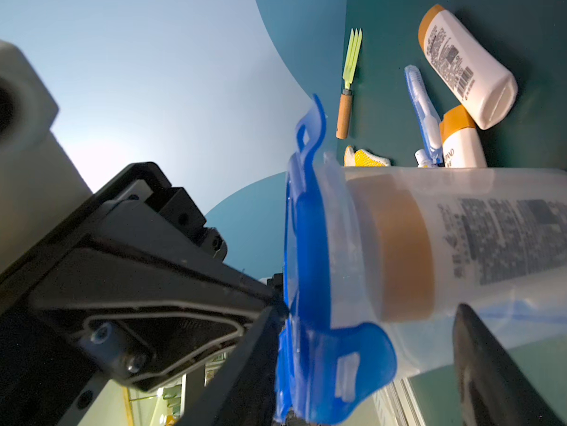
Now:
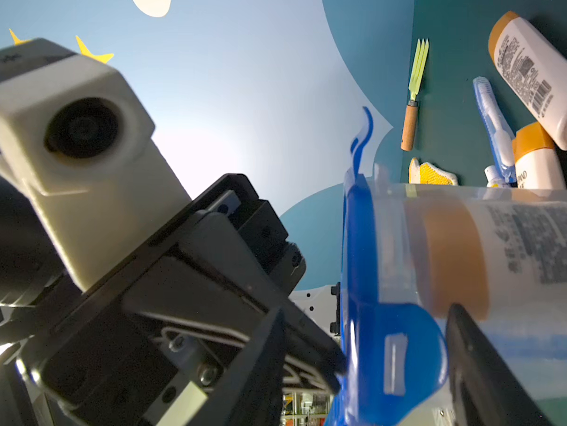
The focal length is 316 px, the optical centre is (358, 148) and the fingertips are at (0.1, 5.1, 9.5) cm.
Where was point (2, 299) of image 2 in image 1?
out of view
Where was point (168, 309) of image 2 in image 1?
[91, 297]
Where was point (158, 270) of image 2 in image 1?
[71, 262]
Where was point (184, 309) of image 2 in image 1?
[111, 293]
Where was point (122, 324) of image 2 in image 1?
[28, 326]
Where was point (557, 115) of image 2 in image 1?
[478, 98]
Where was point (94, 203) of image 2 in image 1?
out of view
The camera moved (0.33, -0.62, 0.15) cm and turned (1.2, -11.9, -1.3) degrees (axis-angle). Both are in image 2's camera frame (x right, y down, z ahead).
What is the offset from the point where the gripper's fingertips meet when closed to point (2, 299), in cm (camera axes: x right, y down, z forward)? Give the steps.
In image 1: out of view, so can't triangulate
Depth by eye: about 15.1 cm
Right of the camera: about -17.0 cm
Down from the camera: about 6.7 cm
From the fingertips = (right, down, depth) - fingertips = (-17.0, 6.7, 15.1) - (0.1, 5.1, 9.5) = (-17.1, 1.6, 5.6) cm
Would the fingertips close on that exact spot? no
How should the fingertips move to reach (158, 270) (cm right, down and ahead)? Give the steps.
In image 1: (71, 262)
Lens distortion: small, but non-square pixels can throw off triangulation
Depth by eye: about 12.2 cm
Right of the camera: about -7.8 cm
Down from the camera: about 4.4 cm
From the fingertips = (right, down, depth) - fingertips = (-7.8, 4.4, 12.2) - (0.1, 5.1, 9.5) = (-7.9, -0.7, 2.7) cm
Would the fingertips close on that exact spot? no
